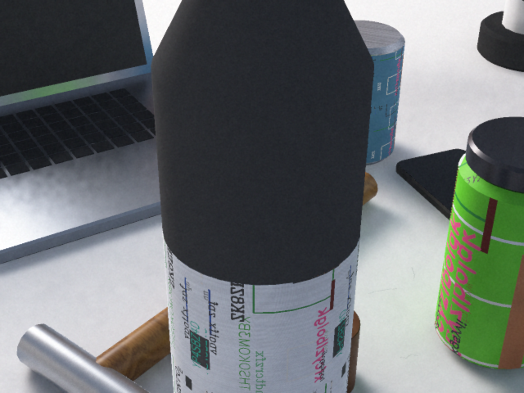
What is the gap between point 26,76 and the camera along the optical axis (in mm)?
796

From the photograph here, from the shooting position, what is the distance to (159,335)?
1.629 ft

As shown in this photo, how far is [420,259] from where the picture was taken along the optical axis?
60.2cm

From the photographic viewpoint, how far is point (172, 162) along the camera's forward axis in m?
0.317

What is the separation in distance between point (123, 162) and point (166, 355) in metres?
0.240

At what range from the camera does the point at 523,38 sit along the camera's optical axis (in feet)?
2.903

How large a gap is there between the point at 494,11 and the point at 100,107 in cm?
55.8

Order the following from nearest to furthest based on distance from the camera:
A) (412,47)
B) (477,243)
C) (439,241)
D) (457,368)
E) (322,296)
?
(322,296), (477,243), (457,368), (439,241), (412,47)

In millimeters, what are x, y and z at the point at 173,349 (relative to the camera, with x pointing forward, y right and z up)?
(384, -42, -72)

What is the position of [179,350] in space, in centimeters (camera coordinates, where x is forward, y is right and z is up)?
(37.3, -3.8, -7.1)

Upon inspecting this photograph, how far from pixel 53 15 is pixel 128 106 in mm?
119

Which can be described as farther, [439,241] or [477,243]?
[439,241]

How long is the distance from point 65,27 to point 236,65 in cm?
56.6

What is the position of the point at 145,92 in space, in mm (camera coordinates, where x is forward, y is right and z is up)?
(816, -117, 104)

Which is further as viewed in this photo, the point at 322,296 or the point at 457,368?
the point at 457,368

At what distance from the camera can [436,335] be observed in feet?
1.748

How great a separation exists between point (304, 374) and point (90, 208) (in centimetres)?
32.4

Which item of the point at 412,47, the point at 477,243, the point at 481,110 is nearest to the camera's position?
the point at 477,243

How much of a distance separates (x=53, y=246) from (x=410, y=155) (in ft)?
1.066

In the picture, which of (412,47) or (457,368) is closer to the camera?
(457,368)

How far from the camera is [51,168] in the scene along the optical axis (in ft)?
2.260

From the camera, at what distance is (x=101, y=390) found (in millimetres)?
456

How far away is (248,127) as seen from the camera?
0.290 meters
